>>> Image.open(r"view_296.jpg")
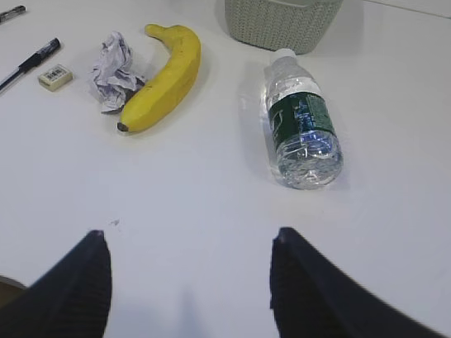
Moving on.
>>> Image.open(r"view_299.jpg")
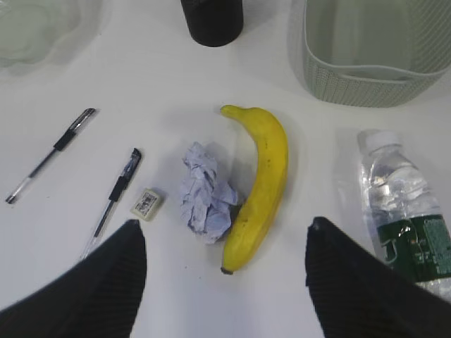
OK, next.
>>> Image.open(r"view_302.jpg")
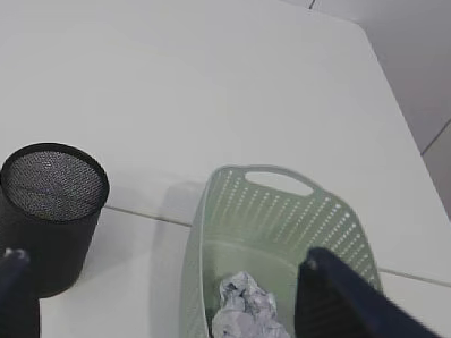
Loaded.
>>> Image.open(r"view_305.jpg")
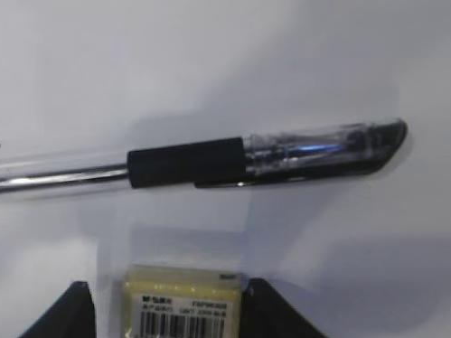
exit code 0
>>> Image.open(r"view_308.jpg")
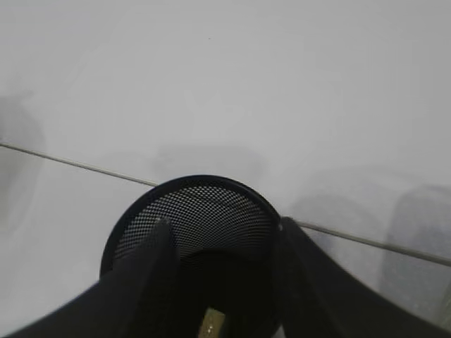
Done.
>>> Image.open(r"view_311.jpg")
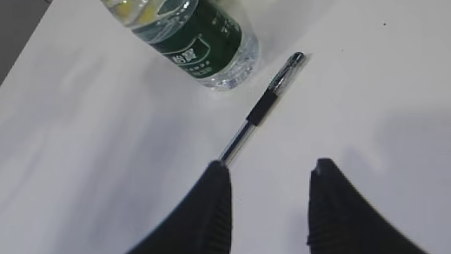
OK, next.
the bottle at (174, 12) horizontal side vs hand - left
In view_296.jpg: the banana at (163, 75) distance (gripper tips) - 34.4 centimetres
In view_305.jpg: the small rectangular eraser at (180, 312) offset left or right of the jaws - 0.4 centimetres to the right
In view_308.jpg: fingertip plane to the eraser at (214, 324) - 4.8 centimetres
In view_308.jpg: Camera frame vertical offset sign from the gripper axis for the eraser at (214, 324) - down
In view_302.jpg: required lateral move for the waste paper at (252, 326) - right
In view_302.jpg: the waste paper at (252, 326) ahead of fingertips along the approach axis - 24.8 centimetres
